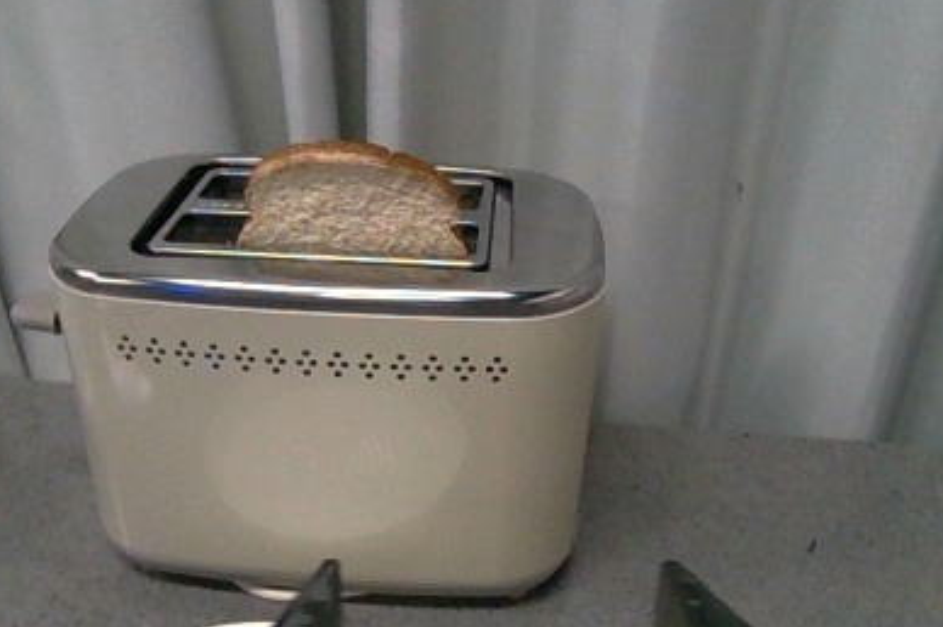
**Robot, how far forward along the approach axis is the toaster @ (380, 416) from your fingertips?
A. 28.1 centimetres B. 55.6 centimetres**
A.

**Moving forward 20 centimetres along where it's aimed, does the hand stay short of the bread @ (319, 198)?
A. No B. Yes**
B.

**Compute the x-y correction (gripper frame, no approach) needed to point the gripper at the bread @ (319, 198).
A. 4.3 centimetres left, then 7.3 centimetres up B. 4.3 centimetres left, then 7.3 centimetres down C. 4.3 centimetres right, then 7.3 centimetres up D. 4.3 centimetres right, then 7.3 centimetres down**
B.

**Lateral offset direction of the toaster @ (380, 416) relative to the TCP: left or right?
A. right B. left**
B.

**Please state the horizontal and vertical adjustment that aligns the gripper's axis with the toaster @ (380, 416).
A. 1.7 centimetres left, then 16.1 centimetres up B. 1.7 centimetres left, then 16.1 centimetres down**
B.

